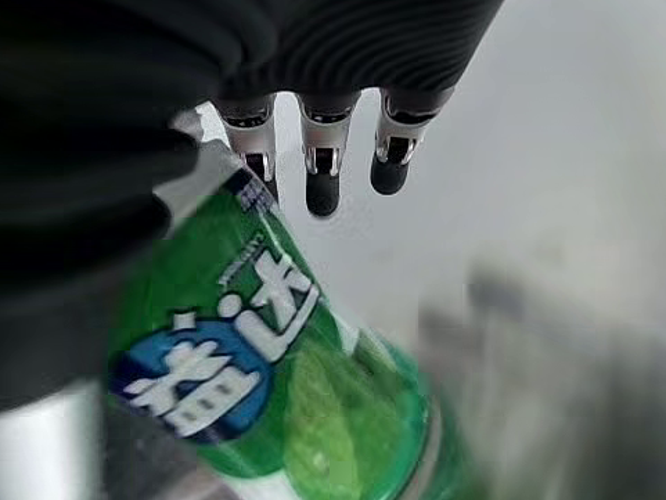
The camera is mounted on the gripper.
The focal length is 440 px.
Question: I wonder if pixel (320, 333) is further away from the camera than pixel (531, 284). Reply YES or NO.
Answer: NO

Question: Distance from camera to pixel (208, 179): does it exceed 200 mm? Reply YES or NO.
Answer: NO

Question: Which would the camera see as farther away: pixel (514, 402) or pixel (373, 427)? Reply in plain English.
Answer: Looks like pixel (514, 402).

Question: What distance separates pixel (423, 50) from the camera? Reply in plain English.
Answer: 73 mm from the camera.

Question: How far is pixel (200, 358) from where the picture was taken? Reply in plain English.
Answer: Approximately 82 mm.

Question: If I drew a straight line from pixel (423, 50) to pixel (208, 179), how long would it be? Reply in plain English.
Answer: Best guess: 49 mm.

